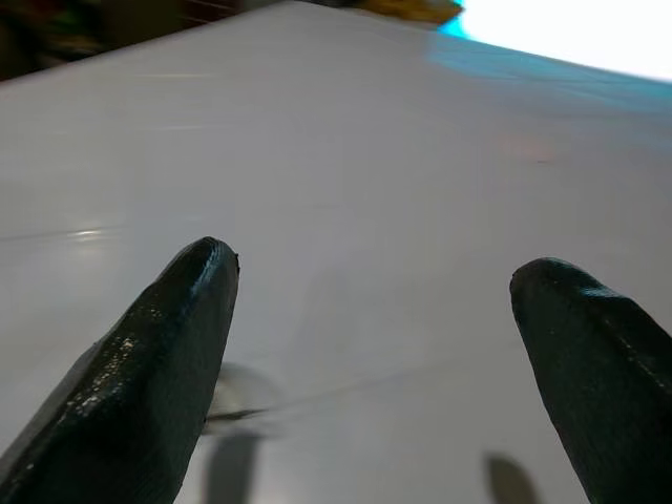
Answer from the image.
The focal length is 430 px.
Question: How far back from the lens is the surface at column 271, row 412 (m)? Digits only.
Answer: 0.16

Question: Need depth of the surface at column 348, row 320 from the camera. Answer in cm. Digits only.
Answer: 19

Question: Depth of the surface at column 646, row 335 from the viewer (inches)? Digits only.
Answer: 3

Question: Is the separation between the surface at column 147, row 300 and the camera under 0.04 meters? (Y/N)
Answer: N

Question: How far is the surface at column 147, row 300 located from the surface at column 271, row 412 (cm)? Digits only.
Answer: 10

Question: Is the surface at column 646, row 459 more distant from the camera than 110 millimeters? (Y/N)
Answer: N

